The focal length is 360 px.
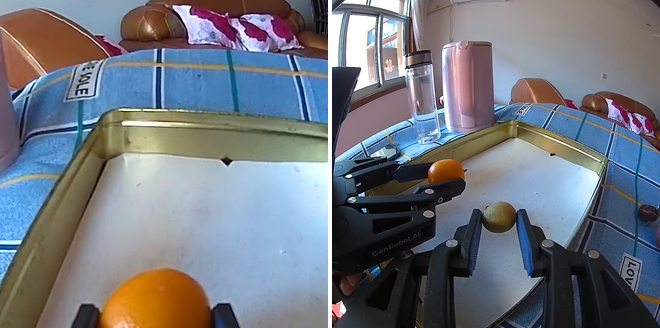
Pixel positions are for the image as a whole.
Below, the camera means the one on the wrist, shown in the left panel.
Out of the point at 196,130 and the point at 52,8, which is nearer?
the point at 196,130

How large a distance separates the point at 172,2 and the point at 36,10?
1.534m

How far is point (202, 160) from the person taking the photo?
28.3 cm

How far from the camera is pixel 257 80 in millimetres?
371

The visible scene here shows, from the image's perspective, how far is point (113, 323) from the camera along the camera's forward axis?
9.7 centimetres

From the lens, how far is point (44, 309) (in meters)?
0.159

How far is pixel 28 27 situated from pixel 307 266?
1.268 meters

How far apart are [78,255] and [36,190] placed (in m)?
0.089

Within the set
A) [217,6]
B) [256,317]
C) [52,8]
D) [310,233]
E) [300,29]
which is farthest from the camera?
[300,29]

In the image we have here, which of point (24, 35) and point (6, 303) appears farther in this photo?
point (24, 35)

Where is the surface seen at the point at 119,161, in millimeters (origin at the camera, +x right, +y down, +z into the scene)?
(-35, -2, 281)

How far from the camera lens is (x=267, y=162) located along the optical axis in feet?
0.923

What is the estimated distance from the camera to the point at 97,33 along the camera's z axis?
2512mm

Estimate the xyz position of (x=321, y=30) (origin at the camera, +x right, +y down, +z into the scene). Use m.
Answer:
(1.776, -1.586, 3.591)

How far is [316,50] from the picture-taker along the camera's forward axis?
9.630ft

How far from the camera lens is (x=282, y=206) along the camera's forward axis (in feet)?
0.773

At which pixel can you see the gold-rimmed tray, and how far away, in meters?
[54, 234], 0.178 meters

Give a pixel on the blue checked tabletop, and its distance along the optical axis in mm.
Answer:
(222, 83), 367 mm

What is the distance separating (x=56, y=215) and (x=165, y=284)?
9.6cm
